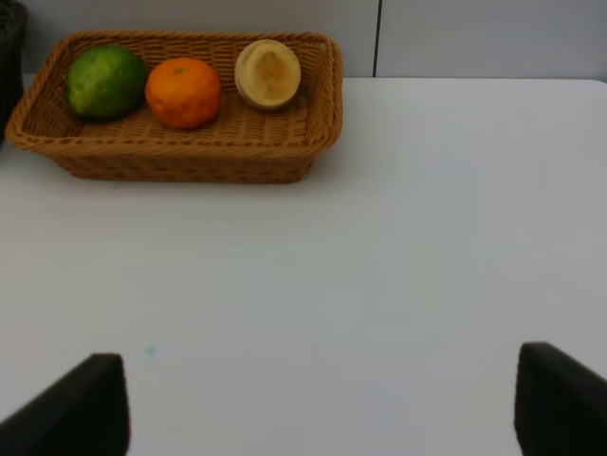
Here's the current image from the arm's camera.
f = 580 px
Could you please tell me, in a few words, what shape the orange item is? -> Round, slightly flattened
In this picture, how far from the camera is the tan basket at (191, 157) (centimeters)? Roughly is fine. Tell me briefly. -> Close to 54 cm.
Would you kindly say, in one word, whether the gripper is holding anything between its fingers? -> No
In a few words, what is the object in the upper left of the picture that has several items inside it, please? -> A brown wicker basket
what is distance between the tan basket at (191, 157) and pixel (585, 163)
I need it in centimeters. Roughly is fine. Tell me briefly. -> ~41 cm
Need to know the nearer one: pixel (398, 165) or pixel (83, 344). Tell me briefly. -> Pixel (83, 344), by the look of it.
